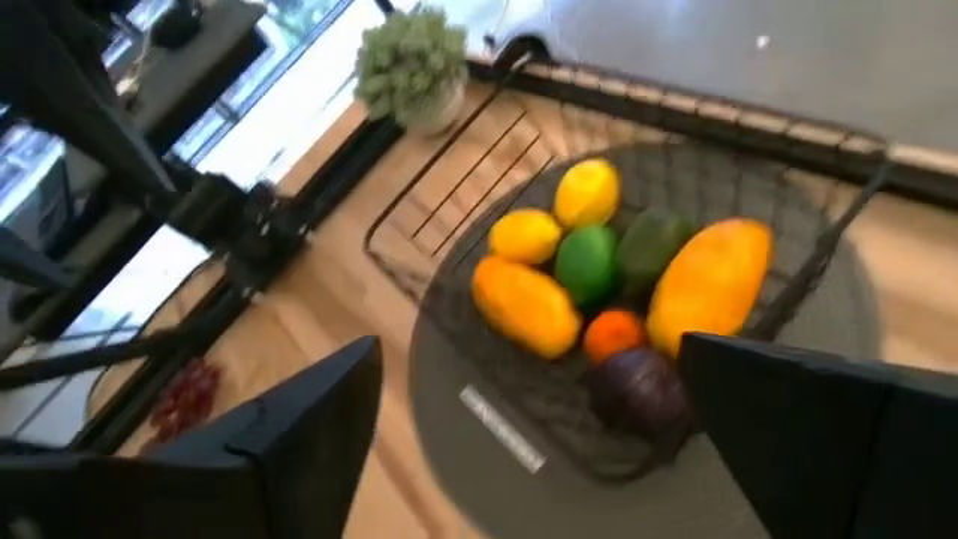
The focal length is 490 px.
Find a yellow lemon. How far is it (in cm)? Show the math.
Location: (587, 193)
Endpoints: (556, 193), (618, 193)
Size in pixels = 618 − 556 = 62 px
Actual size ≈ 5.5 cm
Distance from the camera = focal length × actual size ÷ size in pixels = 490 × 5.5 ÷ 62 = 43.5 cm
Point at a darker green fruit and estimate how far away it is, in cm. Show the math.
Location: (587, 247)
Endpoints: (585, 228), (585, 304)
Size in pixels = 304 − 228 = 76 px
Actual size ≈ 6.2 cm
Distance from the camera = focal length × actual size ÷ size in pixels = 490 × 6.2 ÷ 76 = 40.0 cm
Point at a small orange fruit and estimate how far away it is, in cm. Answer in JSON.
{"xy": [617, 328], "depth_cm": 35.5}
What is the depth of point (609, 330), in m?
0.357
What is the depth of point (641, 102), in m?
0.495
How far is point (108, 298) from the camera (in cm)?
87.6
